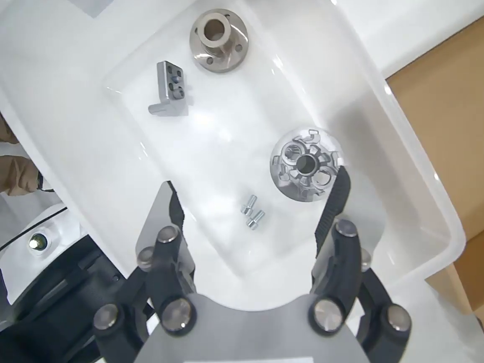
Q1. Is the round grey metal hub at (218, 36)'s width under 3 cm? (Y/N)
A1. N.

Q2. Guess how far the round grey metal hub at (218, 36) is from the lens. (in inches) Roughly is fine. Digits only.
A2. 8

